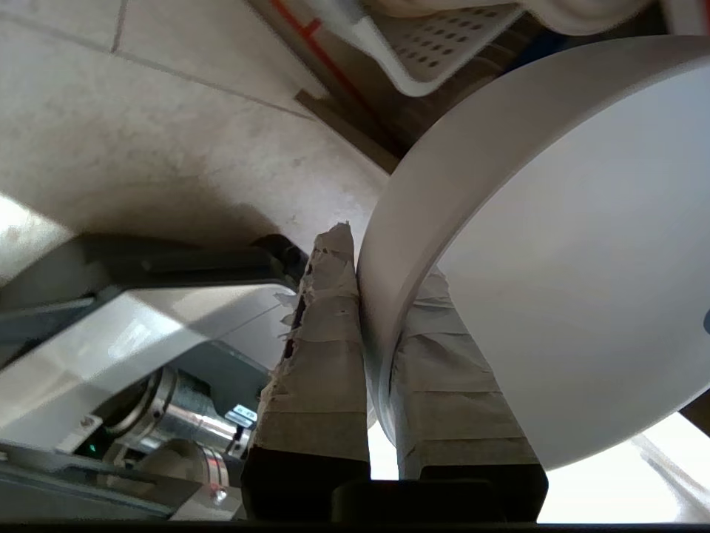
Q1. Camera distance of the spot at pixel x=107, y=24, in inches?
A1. 20.2 in

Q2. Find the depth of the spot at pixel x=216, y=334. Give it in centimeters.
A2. 48.6 cm

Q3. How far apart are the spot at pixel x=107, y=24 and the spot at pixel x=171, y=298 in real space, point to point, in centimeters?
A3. 31.6 cm

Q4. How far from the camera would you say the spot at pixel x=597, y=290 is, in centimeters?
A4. 14.5 cm

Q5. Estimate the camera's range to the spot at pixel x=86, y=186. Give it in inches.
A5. 23.1 in

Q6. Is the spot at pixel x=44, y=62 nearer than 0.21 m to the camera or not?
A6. No

